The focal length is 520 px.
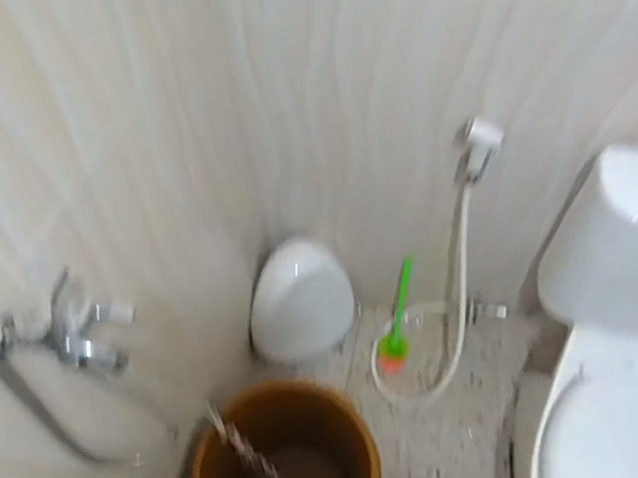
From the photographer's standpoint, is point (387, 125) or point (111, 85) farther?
point (387, 125)

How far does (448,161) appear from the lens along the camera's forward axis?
1011 mm

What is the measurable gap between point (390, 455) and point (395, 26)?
99.5 centimetres

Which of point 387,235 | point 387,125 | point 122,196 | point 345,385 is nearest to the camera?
point 122,196

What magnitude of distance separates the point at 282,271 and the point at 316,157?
1.144ft

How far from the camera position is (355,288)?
4.490 ft

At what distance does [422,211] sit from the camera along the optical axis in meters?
1.151

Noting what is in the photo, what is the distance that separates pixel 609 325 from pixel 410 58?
0.660 metres

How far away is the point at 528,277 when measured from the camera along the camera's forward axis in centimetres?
120.4

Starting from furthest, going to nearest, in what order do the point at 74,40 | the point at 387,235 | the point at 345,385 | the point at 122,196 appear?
the point at 345,385, the point at 387,235, the point at 122,196, the point at 74,40

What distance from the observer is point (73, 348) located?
47.4 cm

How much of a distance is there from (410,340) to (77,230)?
1.008 meters

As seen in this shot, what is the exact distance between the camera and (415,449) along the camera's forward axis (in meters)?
1.302

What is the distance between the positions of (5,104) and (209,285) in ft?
1.893

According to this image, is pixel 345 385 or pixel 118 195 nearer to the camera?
pixel 118 195

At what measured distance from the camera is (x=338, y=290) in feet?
4.478

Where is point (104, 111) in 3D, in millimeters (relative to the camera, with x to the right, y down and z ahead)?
(-233, -138, 569)

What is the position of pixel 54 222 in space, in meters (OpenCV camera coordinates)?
(-0.263, -0.016, 0.520)

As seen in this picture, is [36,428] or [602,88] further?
[602,88]

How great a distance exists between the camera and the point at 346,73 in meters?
0.880

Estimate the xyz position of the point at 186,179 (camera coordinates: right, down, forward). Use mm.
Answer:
(-205, -92, 808)

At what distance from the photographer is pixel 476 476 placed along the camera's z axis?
1256 millimetres

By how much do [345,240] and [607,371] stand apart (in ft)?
2.026
